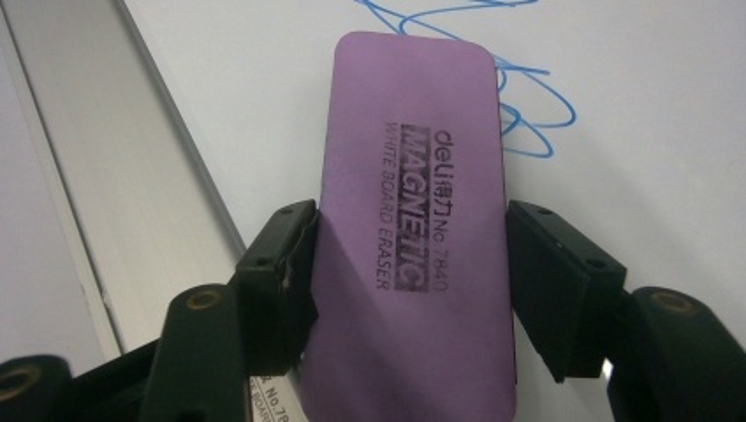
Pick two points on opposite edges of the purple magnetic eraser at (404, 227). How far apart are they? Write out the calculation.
Real size ≈ 4.5 cm
Opposite edges: (319, 227), (504, 227)
Size in pixels = 504 - 319 = 185 px
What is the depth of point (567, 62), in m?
0.150
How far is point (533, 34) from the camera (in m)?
0.155
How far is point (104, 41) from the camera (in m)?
0.165
